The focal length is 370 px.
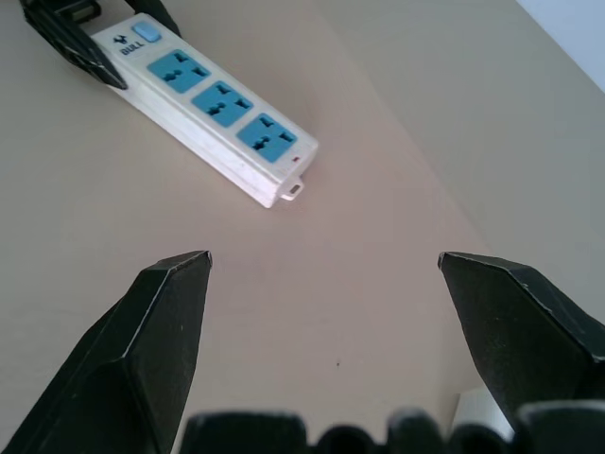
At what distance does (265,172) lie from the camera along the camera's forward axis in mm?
264

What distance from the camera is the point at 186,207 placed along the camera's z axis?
0.870 feet

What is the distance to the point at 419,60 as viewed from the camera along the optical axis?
1.483 feet

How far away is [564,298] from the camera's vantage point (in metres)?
0.068

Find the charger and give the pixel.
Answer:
[477, 410]

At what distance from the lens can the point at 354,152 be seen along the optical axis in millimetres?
349

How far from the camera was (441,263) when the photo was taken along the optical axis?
0.344ft

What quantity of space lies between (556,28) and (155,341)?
2.038 ft

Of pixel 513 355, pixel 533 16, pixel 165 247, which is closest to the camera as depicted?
pixel 513 355

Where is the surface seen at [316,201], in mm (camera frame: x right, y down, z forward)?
(15, -19, 307)

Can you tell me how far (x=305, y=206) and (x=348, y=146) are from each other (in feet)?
0.284

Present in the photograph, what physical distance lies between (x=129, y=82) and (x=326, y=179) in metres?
0.168

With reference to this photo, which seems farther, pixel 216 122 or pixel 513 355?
pixel 216 122

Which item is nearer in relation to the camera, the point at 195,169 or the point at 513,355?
the point at 513,355

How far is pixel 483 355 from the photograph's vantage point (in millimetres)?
83

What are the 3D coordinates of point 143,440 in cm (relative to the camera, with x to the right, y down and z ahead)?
(-2.7, 3.7, 6.4)

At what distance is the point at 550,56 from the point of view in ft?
1.765

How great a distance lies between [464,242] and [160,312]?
0.331 meters
